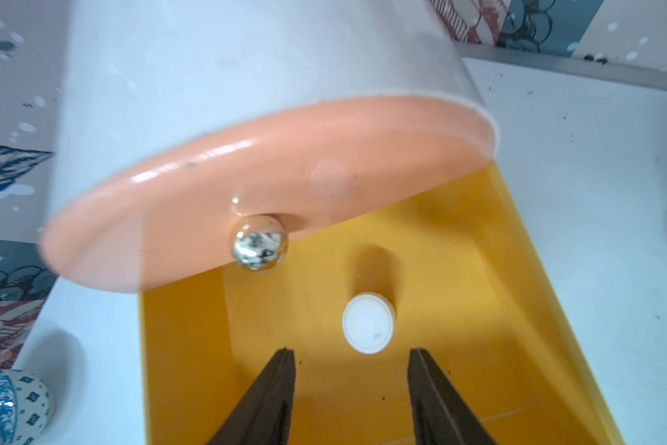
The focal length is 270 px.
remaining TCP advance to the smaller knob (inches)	0.9
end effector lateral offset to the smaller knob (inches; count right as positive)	-1.4
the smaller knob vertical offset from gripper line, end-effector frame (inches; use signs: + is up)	1.4
